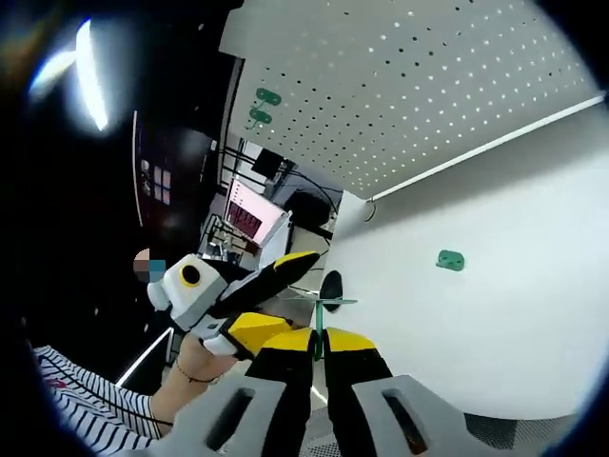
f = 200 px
What is the depth value of the spot at pixel x=389, y=158 in inches? Don't use digits.
Thirteen inches
Less than 10 inches between the lens and the spot at pixel x=172, y=212? Write 1 for yes and 0 for no.
0
Can you tell me whether the spot at pixel x=248, y=347 or the spot at pixel x=395, y=317 is closer to the camera?
The spot at pixel x=248, y=347
